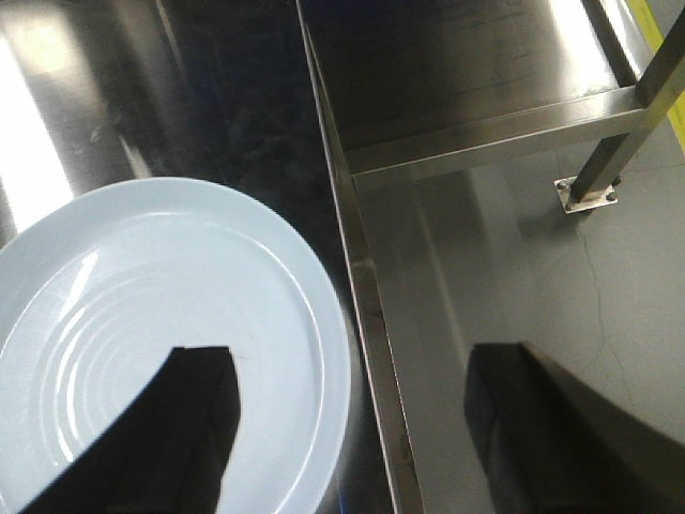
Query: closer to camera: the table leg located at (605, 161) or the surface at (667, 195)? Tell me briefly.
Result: I'd say the table leg located at (605, 161).
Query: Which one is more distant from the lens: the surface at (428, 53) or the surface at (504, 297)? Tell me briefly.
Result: The surface at (504, 297), it's more distant.
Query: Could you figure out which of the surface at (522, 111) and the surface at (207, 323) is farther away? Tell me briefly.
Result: The surface at (522, 111) is more distant.
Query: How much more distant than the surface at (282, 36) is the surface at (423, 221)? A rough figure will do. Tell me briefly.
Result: 807 millimetres farther.
